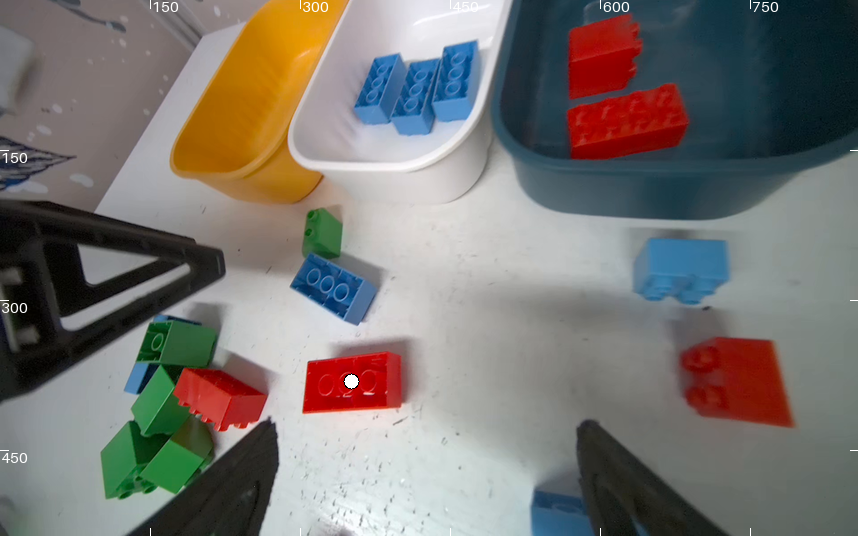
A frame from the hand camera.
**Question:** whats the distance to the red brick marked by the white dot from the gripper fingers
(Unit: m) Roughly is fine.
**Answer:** roughly 0.12 meters

